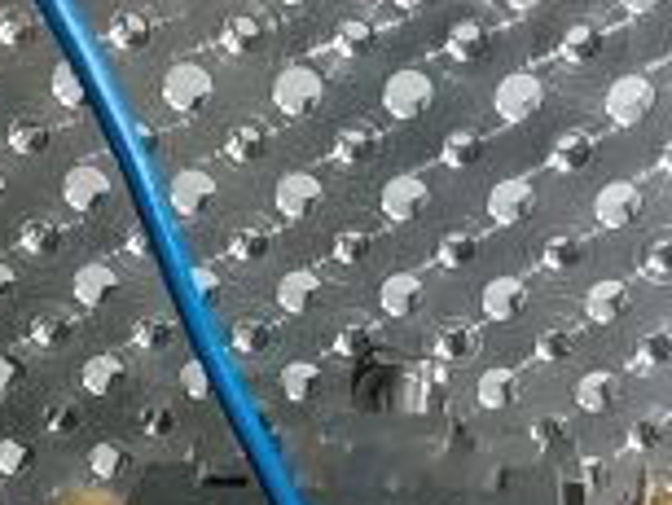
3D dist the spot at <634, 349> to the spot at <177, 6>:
10.9 cm.
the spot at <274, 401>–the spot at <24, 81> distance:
7.9 cm.
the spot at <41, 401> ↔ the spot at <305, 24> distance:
9.5 cm.
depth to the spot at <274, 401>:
26.8 cm.
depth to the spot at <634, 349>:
25.8 cm.
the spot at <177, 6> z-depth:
23.7 cm.
